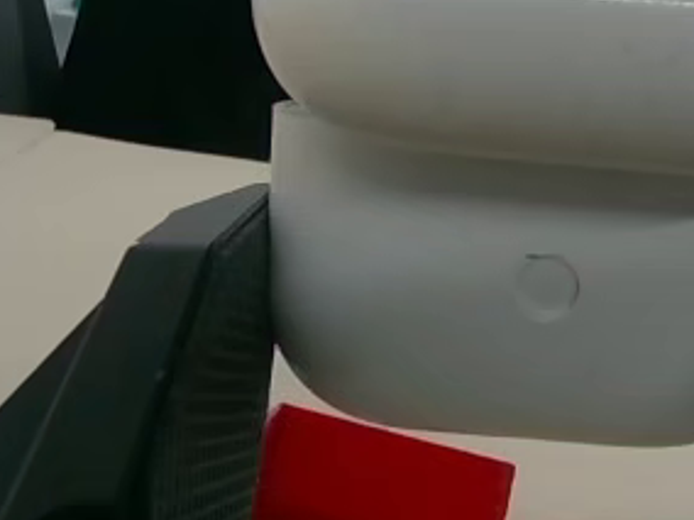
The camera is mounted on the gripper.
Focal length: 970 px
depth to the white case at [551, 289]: 0.09 m
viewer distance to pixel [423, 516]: 0.30 m
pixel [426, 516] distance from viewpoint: 0.30 m
